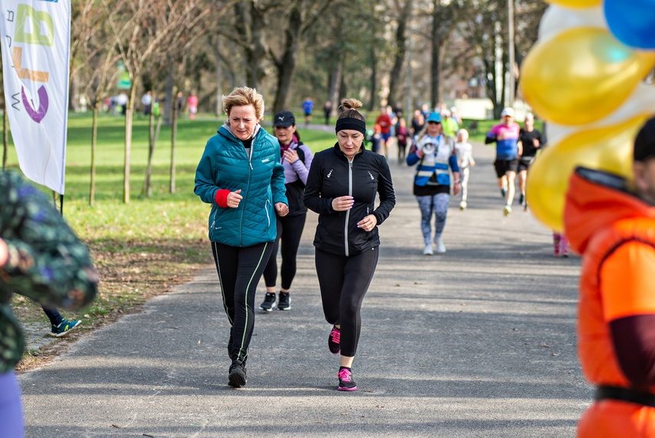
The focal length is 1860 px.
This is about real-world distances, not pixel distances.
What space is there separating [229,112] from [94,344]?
308 centimetres

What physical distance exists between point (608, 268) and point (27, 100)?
39.9ft

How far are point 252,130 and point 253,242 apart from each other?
0.82 meters

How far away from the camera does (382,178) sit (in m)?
13.9

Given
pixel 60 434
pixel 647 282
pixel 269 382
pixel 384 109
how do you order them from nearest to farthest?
pixel 647 282
pixel 60 434
pixel 269 382
pixel 384 109

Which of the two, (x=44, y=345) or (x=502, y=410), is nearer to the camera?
(x=502, y=410)

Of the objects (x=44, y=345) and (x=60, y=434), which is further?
(x=44, y=345)

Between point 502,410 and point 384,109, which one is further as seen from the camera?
point 384,109

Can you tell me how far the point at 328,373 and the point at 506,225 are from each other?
20.4 meters

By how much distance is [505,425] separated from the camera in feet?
38.2

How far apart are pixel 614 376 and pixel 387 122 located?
185 feet

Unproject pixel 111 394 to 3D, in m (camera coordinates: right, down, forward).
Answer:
(-1.48, 1.20, 12.79)

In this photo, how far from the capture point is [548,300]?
20.2 m

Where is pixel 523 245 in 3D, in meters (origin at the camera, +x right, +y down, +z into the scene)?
(3.08, 0.41, 29.27)

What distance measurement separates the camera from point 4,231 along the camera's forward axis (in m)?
5.37

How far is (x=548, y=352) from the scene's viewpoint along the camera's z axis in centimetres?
1552

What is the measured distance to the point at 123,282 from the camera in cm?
2141

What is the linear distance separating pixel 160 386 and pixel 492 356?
126 inches

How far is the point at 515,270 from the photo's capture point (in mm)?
24406

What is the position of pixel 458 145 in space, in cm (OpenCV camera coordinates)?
(284, -159, 4037)

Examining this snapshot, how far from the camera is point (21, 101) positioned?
1661 cm

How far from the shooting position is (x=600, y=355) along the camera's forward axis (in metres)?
5.21

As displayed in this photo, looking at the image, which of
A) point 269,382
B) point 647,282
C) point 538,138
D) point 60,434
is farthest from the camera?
point 538,138
